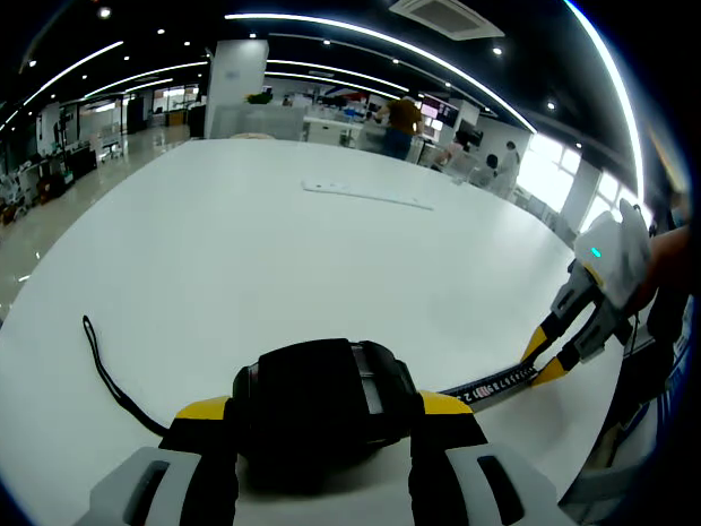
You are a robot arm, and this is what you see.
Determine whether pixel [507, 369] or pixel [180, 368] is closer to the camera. pixel [180, 368]
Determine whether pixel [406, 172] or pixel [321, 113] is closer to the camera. pixel [406, 172]
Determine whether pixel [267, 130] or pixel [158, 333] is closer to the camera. pixel [158, 333]
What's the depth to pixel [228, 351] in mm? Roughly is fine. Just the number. 152
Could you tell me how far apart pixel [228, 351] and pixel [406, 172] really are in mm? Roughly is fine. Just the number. 786
